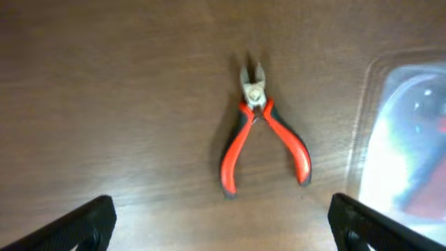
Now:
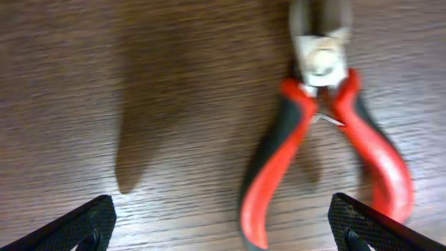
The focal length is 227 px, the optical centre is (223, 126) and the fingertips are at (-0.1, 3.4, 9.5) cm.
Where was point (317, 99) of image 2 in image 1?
[255, 111]
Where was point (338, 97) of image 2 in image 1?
[264, 111]
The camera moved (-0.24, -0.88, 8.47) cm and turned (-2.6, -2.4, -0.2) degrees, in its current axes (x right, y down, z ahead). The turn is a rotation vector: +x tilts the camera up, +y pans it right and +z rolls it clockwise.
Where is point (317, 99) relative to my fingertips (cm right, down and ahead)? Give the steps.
Match in image 1: (255, 111)
Lens distortion: small
Without the rotation = (255, 111) rotated by (2.6, 2.4, 0.2) degrees = (265, 101)
Parallax in x = 265 - 317 = -52 px
Pixels from centre = 265 - 223 = 42 px
Depth = (focal length × move right - pixels from centre × move ahead) / parallax = (227 × (-0.24) - 42 × 8.47) / (-52) = (-54.48 - 355.74) / (-52) = -410.22 / (-52) = 7.9 cm
Right of the camera = (x - centre x) × depth / focal length = (317 - 223) × 7.9 / 227 = 3.3 cm
Down from the camera = (y - centre y) × depth / focal length = (99 - 126) × 7.9 / 227 = -0.9 cm
Offset = (right, down, depth) - fingertips = (3.3, -0.9, 7.9) - (-0.1, 3.4, 9.5) = (3.4, -4.3, -1.6) cm
Would closing now pinch that exact spot? no
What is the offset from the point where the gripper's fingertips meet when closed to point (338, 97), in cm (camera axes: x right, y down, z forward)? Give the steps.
Match in image 1: (264, 111)
Lens distortion: small
Without the rotation = (264, 111) rotated by (2.6, 2.4, 0.2) degrees = (274, 101)
Parallax in x = 274 - 338 = -64 px
Pixels from centre = 274 - 223 = 51 px
Depth = (focal length × move right - pixels from centre × move ahead) / parallax = (227 × (-0.24) - 51 × 8.47) / (-64) = (-54.48 - 431.97) / (-64) = -486.45 / (-64) = 7.6 cm
Right of the camera = (x - centre x) × depth / focal length = (338 - 223) × 7.6 / 227 = 3.9 cm
Down from the camera = (y - centre y) × depth / focal length = (97 - 126) × 7.6 / 227 = -1.0 cm
Offset = (right, down, depth) - fingertips = (3.9, -1.0, 7.6) - (-0.1, 3.4, 9.5) = (4.0, -4.4, -1.9) cm
Would closing now pinch that exact spot? no
